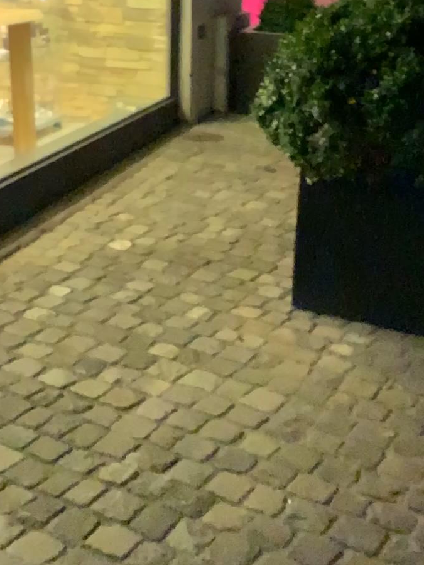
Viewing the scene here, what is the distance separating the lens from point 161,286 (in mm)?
3369

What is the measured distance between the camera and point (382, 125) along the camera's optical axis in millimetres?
2724

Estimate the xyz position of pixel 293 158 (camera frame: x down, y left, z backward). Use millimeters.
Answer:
(-374, -244, -3024)

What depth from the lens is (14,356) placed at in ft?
9.26

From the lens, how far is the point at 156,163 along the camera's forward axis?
16.1 ft

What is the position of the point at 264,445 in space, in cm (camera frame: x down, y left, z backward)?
(39, -12, -243)

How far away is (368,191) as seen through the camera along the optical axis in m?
2.99

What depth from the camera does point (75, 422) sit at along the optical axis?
8.17 feet

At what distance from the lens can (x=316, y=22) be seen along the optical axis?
3.01 metres

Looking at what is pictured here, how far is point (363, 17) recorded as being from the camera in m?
2.91

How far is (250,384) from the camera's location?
8.91ft

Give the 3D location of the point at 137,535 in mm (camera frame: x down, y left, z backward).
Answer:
(510, 152, -2074)
